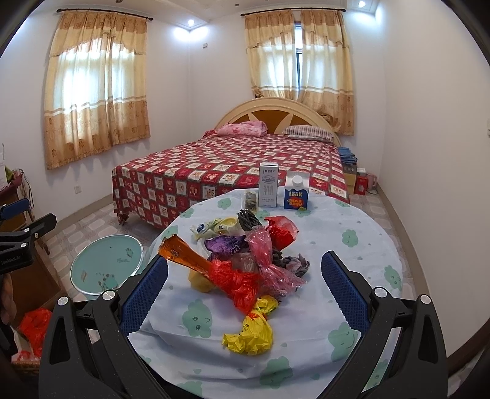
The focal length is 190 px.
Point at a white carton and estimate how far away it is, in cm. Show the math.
Pixel: (269, 184)
Edges: (267, 207), (269, 162)
Span in the image = √((269 − 267)² + (207 − 162)²) = 45 px
Actual span ≈ 13.6 cm
Distance from the camera = focal length × actual span / span in the image = 190 × 13.6 / 45 = 57.4 cm
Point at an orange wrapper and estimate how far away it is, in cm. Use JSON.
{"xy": [183, 254], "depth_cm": 26.9}
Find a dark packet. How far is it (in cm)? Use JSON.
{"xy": [249, 199], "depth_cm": 58.7}
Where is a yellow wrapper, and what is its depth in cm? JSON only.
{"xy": [250, 334], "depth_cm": 18.0}
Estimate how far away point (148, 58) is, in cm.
192.3
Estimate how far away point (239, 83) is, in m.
2.513
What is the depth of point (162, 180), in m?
1.043
